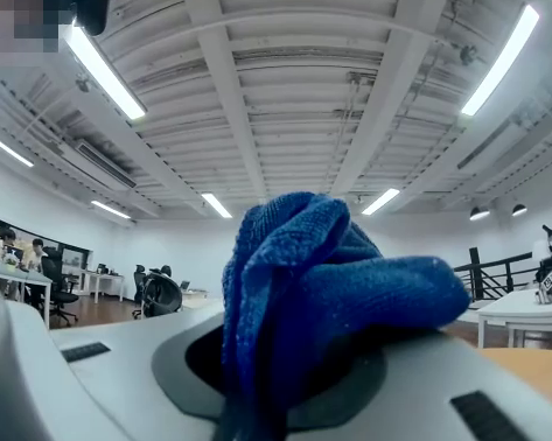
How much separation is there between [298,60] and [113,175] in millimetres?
3446

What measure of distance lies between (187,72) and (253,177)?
5.793 ft

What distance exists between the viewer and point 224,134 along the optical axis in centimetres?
214.3

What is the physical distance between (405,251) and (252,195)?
12.214ft

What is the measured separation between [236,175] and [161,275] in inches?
102.89

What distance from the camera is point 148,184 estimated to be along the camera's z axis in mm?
3261

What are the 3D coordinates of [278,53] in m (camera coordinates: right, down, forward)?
(0.021, -1.420, 1.129)

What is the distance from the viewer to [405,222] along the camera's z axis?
3.688m

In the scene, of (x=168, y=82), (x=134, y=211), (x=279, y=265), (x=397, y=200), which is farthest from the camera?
(x=134, y=211)

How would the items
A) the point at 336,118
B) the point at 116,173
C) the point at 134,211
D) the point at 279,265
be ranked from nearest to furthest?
1. the point at 279,265
2. the point at 336,118
3. the point at 116,173
4. the point at 134,211

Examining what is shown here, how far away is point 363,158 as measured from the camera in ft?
6.857

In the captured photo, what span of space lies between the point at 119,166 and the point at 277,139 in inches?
117.04

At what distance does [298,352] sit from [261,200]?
3.571 meters

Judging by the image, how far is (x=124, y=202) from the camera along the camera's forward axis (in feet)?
12.292

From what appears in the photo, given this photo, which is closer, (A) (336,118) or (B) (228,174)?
(A) (336,118)

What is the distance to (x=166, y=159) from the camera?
8.458ft

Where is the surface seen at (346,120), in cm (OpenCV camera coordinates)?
(85.4, -119.8, 185.5)

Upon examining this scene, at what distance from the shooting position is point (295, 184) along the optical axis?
3.377 m

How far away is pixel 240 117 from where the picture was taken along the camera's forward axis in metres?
1.629

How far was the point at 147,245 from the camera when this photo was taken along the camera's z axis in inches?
159.84

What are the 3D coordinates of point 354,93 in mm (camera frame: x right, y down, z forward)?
(829, -1317, 1493)

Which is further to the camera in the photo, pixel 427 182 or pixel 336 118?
pixel 427 182

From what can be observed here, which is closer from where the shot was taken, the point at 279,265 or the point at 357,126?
the point at 279,265
